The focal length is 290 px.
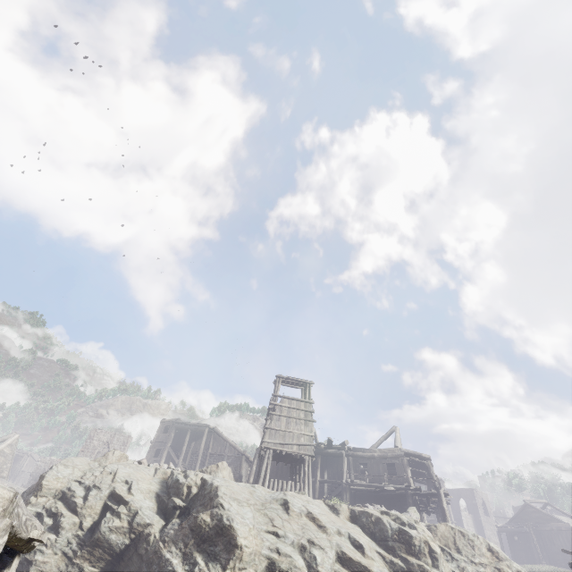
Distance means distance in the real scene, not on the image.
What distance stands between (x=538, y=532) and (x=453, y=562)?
149 feet

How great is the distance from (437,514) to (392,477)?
9.56 m

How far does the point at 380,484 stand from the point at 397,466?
3.18 meters

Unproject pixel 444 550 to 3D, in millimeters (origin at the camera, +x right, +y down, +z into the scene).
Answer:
(7878, 13116, 14203)

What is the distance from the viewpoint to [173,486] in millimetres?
12312

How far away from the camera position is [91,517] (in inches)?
440

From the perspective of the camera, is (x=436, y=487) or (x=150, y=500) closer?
(x=150, y=500)

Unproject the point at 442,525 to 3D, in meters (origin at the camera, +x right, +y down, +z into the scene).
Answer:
(8.28, 12.67, 15.10)

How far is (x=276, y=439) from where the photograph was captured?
20.5 m

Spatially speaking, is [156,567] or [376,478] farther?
[376,478]

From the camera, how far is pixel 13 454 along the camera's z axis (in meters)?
25.5

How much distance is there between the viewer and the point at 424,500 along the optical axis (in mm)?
25156

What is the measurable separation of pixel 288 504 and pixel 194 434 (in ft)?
104

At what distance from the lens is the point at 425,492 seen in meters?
21.9

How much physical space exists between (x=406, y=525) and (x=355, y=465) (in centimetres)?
1379

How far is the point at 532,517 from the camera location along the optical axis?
140ft

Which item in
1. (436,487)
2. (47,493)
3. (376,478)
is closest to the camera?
(47,493)

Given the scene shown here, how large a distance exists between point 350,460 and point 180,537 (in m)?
20.2

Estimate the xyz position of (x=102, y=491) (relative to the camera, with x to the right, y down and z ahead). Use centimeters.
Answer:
(-759, 847, 1181)

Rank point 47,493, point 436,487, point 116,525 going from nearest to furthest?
point 116,525
point 47,493
point 436,487

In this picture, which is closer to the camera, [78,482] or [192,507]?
[192,507]

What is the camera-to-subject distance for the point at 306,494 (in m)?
15.4

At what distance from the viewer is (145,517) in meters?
11.1
